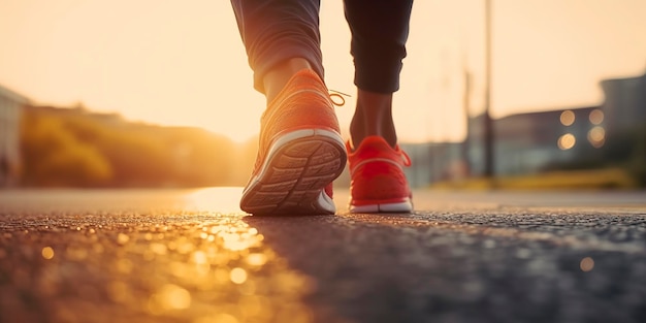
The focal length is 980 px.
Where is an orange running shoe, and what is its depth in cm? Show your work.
Position in the image: (296, 152)
Edges: (283, 214), (314, 72)
Apparent size = √((314 − 283)² + (214 − 72)²) = 145 px
True size ≈ 18.0 cm
Distance = focal length × true size / apparent size = 980 × 18.0 / 145 = 121.7 cm
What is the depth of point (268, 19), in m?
1.267
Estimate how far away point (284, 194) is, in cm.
123.2
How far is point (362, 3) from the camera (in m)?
1.402
